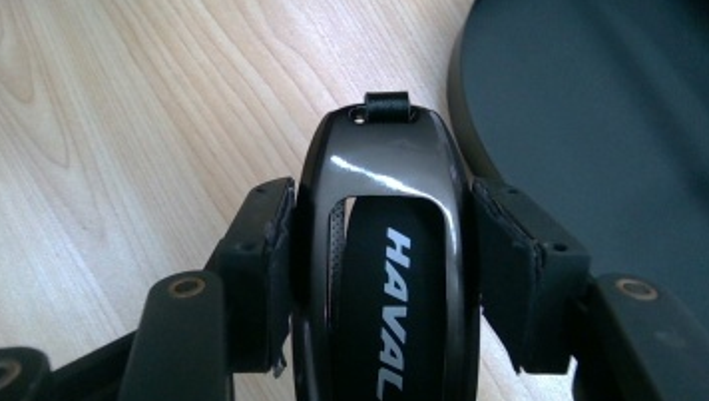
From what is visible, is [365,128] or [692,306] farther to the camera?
[692,306]

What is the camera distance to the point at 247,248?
0.070 metres

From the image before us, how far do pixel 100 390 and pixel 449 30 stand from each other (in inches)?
8.16

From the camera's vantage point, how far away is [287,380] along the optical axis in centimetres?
19.9

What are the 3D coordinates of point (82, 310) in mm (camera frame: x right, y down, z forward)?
(-128, 51, 201)

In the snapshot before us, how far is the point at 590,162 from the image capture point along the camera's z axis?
20.8 cm

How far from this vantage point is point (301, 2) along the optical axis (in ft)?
0.708

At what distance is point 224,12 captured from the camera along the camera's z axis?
8.47 inches

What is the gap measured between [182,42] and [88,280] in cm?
12.4

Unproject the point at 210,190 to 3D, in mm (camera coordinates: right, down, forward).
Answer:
(-69, -5, 207)

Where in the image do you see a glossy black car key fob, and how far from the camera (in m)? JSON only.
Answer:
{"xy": [383, 278], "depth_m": 0.081}

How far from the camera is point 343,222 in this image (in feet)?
0.264

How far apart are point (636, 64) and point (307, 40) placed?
0.162 meters

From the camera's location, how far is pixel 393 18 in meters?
0.215

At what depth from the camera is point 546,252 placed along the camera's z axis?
0.222ft

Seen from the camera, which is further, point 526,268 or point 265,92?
point 265,92

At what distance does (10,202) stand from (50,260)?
0.035 meters
